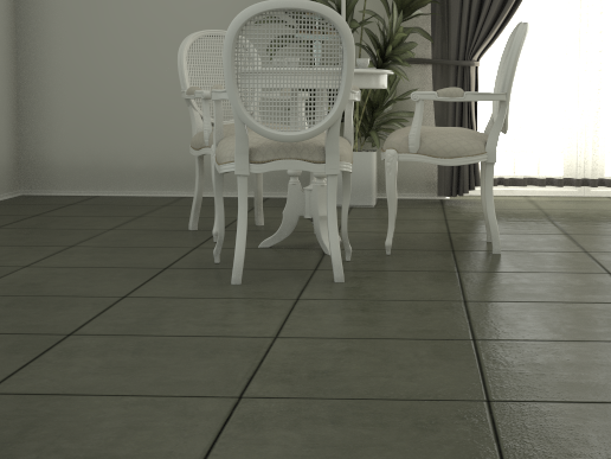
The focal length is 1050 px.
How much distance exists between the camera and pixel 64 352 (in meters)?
2.97

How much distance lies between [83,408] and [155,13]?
17.1ft

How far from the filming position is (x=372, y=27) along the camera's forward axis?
281 inches

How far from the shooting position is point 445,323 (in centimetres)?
329

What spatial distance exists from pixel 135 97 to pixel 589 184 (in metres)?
3.20

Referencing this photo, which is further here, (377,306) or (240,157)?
(240,157)

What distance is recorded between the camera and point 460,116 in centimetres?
689

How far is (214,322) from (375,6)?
426 centimetres

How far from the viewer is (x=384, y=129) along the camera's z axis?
6802 millimetres

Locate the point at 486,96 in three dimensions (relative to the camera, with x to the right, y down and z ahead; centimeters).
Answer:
(80, -59, 458)

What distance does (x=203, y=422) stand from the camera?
2329 millimetres

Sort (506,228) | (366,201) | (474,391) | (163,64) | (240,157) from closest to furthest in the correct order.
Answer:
1. (474,391)
2. (240,157)
3. (506,228)
4. (366,201)
5. (163,64)

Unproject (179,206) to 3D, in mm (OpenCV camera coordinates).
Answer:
(-797, -145, 6728)

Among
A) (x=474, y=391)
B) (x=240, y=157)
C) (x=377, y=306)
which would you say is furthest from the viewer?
(x=240, y=157)

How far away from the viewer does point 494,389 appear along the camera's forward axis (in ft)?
8.37

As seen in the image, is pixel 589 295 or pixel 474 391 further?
pixel 589 295

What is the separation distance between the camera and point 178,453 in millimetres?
2134

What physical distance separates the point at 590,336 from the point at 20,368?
162 cm

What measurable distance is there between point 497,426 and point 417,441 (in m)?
0.21

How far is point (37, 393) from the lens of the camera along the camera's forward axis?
258 centimetres

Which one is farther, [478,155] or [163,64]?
[163,64]

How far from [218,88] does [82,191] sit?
3.64 meters

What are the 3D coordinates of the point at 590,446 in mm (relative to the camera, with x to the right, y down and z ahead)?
(585, 445, 2129)
